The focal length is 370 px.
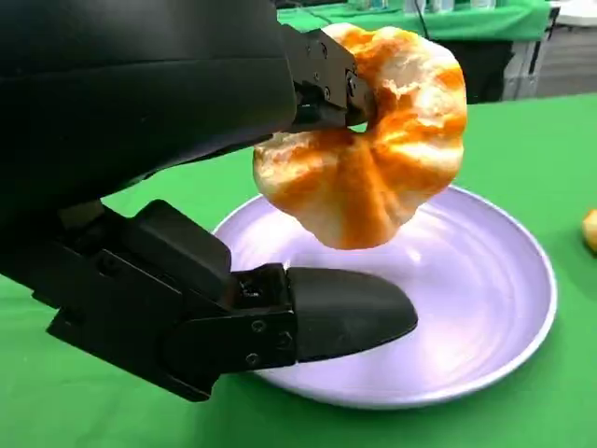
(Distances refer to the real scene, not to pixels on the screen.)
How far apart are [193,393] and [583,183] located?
346 millimetres

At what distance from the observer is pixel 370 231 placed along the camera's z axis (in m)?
0.17

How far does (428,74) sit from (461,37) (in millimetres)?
756

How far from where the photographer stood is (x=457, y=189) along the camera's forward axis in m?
0.26

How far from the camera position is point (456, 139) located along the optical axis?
0.16 metres

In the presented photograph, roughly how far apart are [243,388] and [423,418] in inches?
3.23

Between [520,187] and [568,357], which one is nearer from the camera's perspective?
[568,357]

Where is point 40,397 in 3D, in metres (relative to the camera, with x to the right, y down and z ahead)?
(-0.130, 0.085, 0.179)

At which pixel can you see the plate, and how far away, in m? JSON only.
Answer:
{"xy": [486, 308], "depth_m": 0.198}

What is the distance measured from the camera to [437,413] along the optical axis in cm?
15.6

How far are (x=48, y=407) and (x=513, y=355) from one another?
21.3 cm

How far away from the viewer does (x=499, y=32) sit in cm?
76.6

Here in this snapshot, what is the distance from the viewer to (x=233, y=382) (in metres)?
0.18

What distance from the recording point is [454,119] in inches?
6.25

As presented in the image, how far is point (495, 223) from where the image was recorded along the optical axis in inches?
9.41

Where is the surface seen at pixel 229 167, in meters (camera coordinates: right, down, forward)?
(-0.079, -0.062, 0.395)

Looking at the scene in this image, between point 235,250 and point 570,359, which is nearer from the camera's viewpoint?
point 570,359

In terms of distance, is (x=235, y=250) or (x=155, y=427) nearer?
(x=155, y=427)
